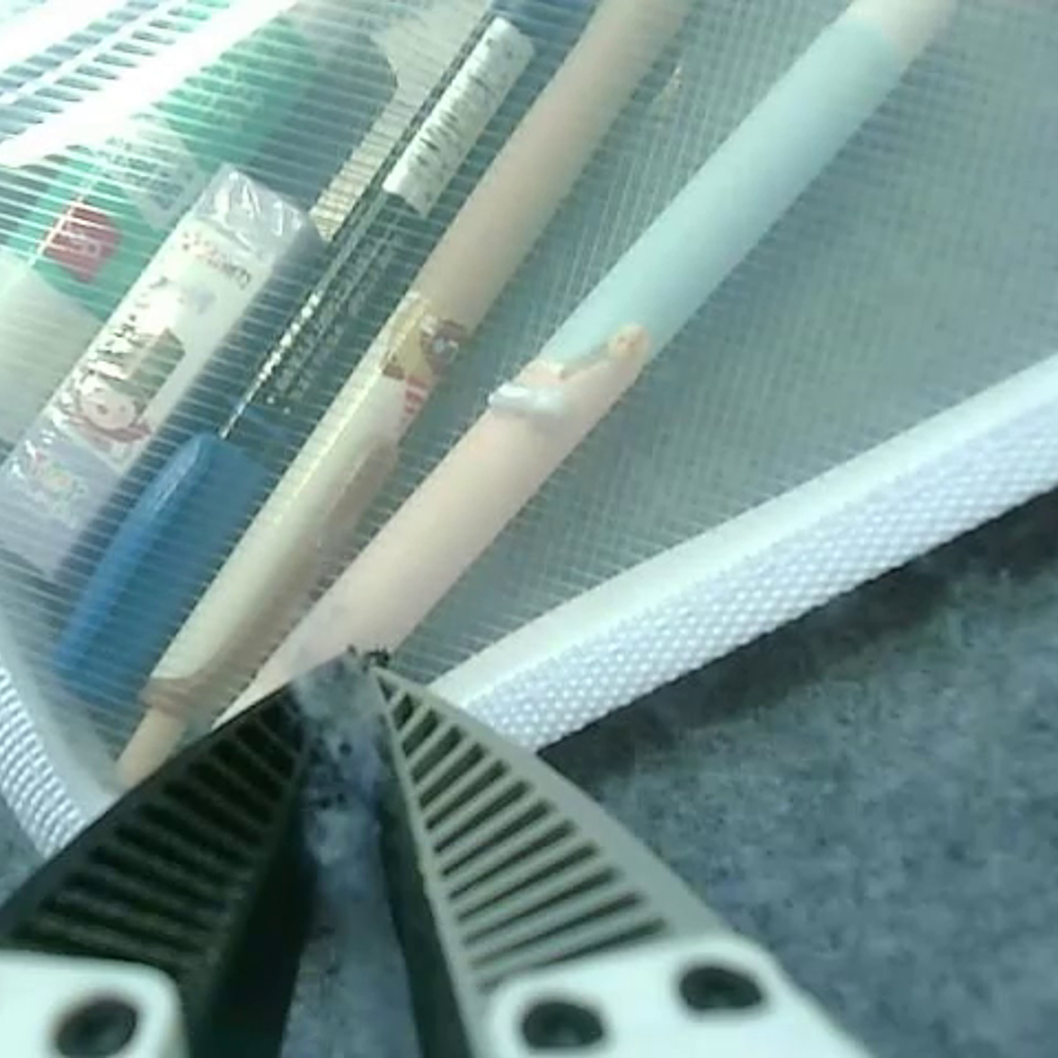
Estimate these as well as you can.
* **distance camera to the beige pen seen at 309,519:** 14.1 centimetres.
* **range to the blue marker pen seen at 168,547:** 14.4 centimetres.
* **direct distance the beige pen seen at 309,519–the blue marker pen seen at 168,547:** 2.1 centimetres.
